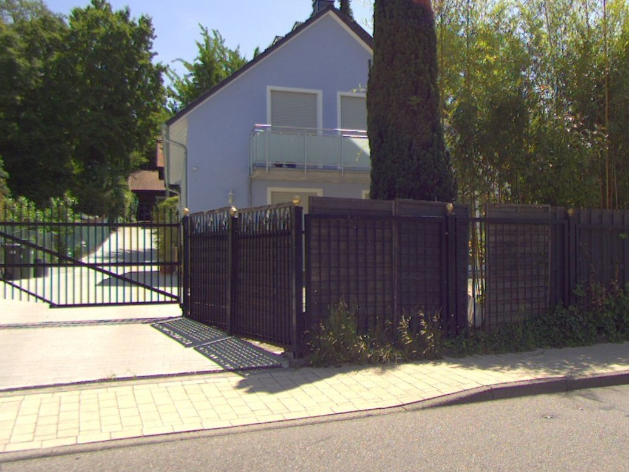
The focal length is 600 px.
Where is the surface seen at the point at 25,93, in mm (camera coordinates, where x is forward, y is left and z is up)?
(49377, 22354, 10634)

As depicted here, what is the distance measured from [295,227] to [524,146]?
4.69m

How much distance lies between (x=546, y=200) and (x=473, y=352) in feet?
10.2

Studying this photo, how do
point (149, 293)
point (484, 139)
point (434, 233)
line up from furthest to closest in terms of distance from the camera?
point (149, 293) → point (484, 139) → point (434, 233)

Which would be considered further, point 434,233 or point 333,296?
point 434,233

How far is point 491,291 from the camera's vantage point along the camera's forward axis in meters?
8.30

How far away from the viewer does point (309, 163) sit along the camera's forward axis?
17766 millimetres

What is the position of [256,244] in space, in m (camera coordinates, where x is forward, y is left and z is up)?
(8.07, 0.75, -0.11)

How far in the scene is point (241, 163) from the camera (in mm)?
17212

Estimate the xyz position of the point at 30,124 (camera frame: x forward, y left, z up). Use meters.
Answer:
(47.61, 21.24, 8.01)

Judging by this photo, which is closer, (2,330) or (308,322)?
(308,322)

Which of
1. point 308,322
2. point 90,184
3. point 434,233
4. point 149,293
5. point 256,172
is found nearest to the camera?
point 308,322

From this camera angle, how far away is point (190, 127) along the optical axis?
55.4ft

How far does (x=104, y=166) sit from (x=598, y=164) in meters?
46.7

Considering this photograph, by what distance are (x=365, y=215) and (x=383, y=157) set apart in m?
1.47

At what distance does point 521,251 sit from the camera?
8.54 m

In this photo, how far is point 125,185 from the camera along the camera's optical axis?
60585 mm

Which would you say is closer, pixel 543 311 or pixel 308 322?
pixel 308 322

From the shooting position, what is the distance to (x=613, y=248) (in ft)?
29.9

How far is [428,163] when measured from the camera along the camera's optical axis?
27.8 ft

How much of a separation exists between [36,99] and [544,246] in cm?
4769

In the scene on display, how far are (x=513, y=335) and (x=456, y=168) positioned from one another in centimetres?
280

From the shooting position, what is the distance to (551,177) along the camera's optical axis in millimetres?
8850
